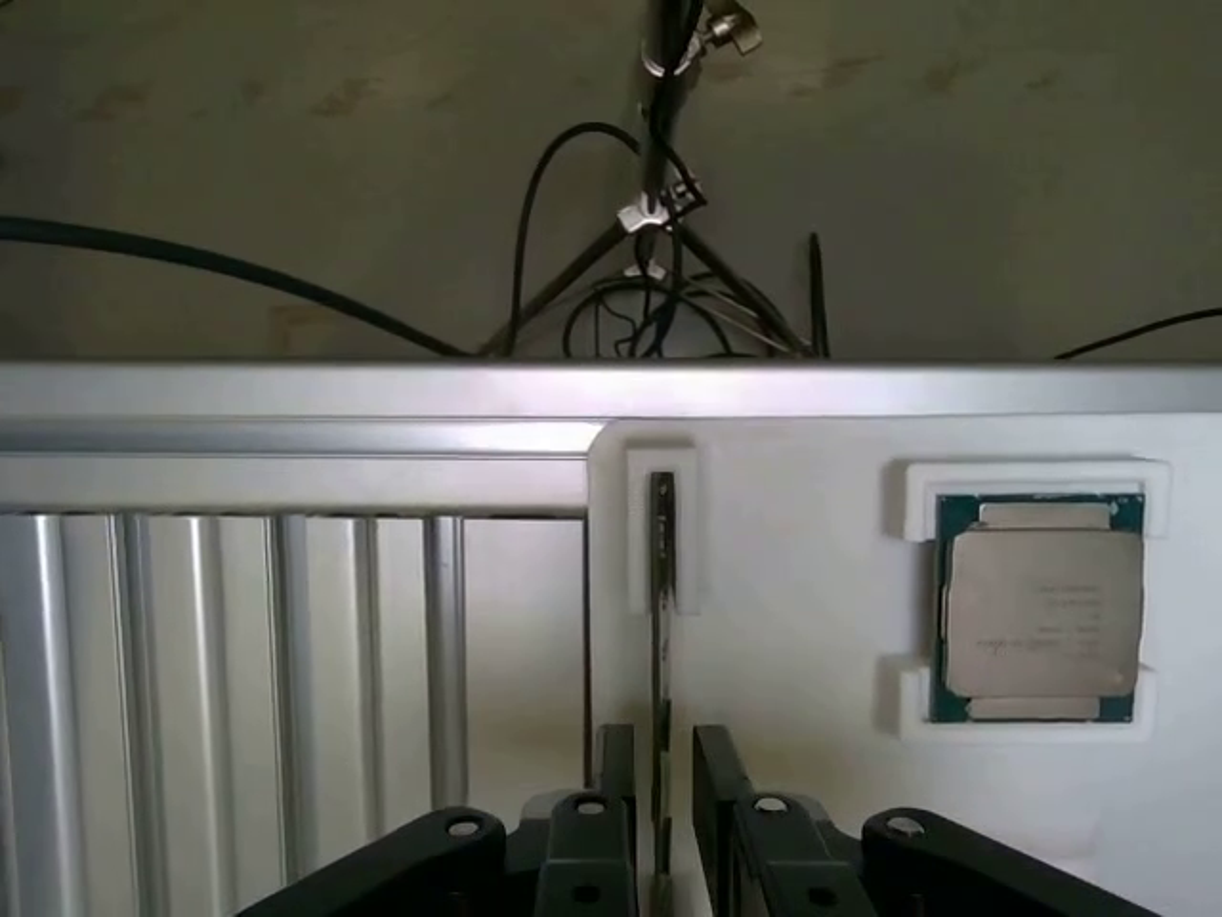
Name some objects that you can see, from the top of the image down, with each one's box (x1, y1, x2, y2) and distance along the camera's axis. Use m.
1. black tripod stand: [477, 0, 810, 355]; 0.308 m
2. black cable: [647, 0, 706, 206]; 0.316 m
3. black cable: [502, 122, 640, 355]; 1.000 m
4. black cable: [643, 193, 685, 357]; 0.947 m
5. black cable: [0, 216, 468, 357]; 0.262 m
6. black cable: [628, 231, 653, 357]; 0.945 m
7. black cable: [808, 233, 831, 359]; 0.978 m
8. black cable: [561, 275, 733, 359]; 0.948 m
9. black cable: [615, 323, 642, 359]; 0.955 m
10. white plastic holder: [624, 441, 705, 615]; 0.155 m
11. white plastic holder: [903, 458, 1170, 543]; 0.167 m
12. silver computer processor: [943, 525, 1144, 718]; 0.165 m
13. white plastic holder: [897, 659, 1157, 745]; 0.172 m

